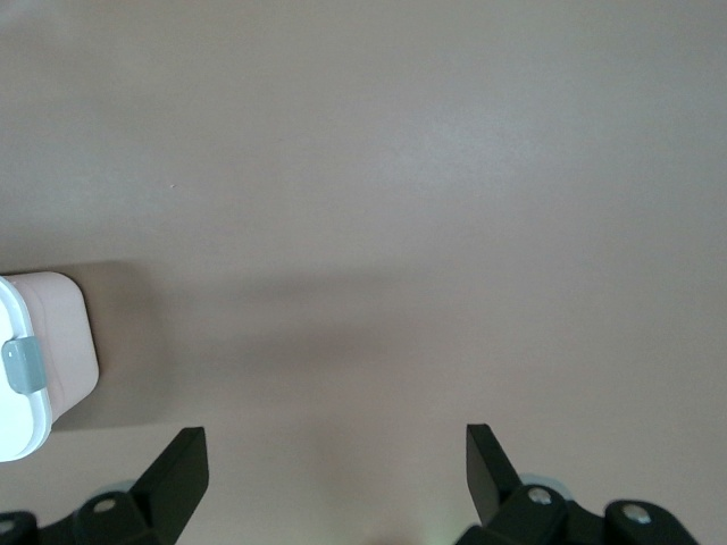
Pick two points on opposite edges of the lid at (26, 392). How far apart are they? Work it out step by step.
True size ≈ 18.2 cm
Opposite edges: (26, 308), (26, 455)
Size in the image = 455 - 308 = 147 px
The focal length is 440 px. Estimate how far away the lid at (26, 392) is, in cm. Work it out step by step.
Depth = focal length × true size / size in the image = 440 × 18.2 / 147 = 54.5 cm
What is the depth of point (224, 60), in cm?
57.6
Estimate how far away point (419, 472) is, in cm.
65.2
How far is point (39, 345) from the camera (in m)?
0.521
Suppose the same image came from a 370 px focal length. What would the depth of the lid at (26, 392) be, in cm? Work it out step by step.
Depth = focal length × true size / size in the image = 370 × 18.2 / 147 = 45.8 cm
